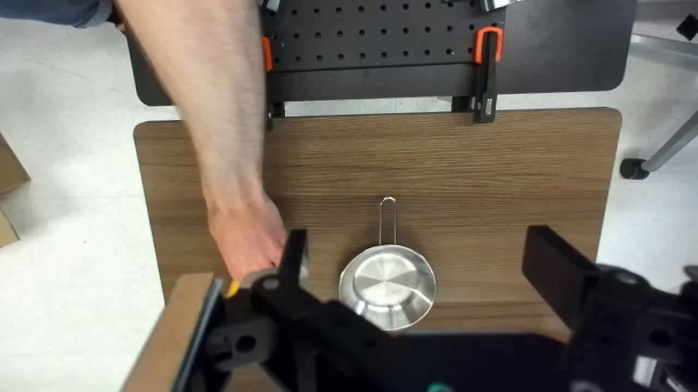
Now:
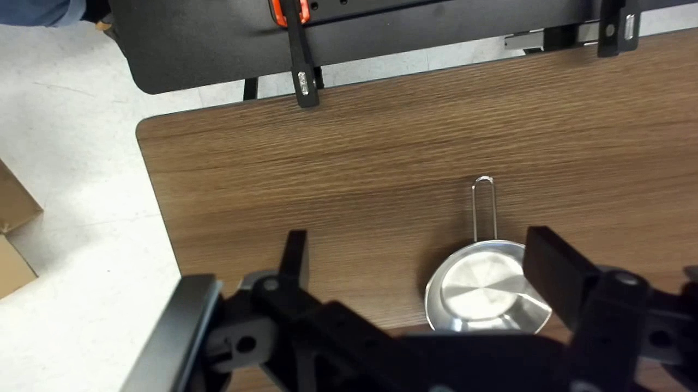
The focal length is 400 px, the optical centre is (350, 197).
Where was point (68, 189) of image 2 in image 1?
[57, 162]
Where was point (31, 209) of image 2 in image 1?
[20, 177]
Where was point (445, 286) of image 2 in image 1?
[357, 277]
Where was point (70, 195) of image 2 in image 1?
[58, 168]
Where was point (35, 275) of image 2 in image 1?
[16, 238]
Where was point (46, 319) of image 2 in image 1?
[18, 280]
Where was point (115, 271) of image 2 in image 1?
[91, 243]
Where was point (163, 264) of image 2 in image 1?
[137, 241]
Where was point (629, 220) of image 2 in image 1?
[498, 242]
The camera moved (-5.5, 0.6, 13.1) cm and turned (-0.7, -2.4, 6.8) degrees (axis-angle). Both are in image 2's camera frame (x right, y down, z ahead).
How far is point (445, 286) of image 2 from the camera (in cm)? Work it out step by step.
In image 1: (357, 277)
Lens distortion: small
With the camera's turn undone = (357, 277) rotated by (0.7, 2.4, -6.8) degrees = (383, 270)
Shift in x = 383 − 445 = -62 px
Pixels from centre = 383 − 350 = 33 px
Depth = (focal length × move right − pixels from centre × move ahead) / shift = (400 × (-5.5) − 33 × 13.1) / (-62) = (-2200 − 432.3) / (-62) = -2632.3 / (-62) = 42.5 cm
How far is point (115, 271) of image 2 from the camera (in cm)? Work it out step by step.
In image 1: (91, 243)
Lens distortion: small
With the camera's turn undone = (91, 243) rotated by (0.7, 2.4, -6.8) degrees = (121, 266)
Shift in x = 121 − 115 = 6 px, too small to triangulate
Estimated depth ≈ 124.9 cm
